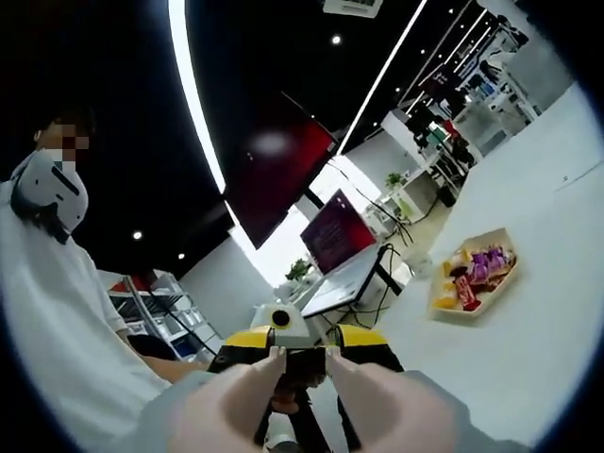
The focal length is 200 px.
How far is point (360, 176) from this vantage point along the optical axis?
532.3 centimetres

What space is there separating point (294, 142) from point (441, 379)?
0.680 meters

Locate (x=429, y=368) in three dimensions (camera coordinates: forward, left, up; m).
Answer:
(0.202, -0.185, -0.200)

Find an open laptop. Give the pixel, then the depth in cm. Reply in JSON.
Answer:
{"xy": [344, 250], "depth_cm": 75.5}

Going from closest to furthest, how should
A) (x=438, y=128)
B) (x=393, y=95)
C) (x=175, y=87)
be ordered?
(x=175, y=87)
(x=438, y=128)
(x=393, y=95)

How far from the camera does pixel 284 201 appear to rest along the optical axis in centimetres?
70.2

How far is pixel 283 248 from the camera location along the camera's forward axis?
4.543 m

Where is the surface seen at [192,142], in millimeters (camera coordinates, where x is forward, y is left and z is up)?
(2180, 1510, 1223)

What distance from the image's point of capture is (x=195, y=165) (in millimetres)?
2524

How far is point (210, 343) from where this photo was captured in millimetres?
2551

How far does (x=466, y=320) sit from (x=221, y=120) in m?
2.928

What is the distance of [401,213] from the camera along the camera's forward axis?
3.963 m

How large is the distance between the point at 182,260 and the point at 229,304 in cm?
150.4

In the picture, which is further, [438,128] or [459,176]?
[459,176]

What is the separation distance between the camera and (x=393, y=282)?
0.768 metres

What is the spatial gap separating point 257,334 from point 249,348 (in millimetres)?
13

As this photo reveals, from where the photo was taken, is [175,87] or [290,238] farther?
[290,238]

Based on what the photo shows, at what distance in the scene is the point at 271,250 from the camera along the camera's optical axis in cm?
449.1
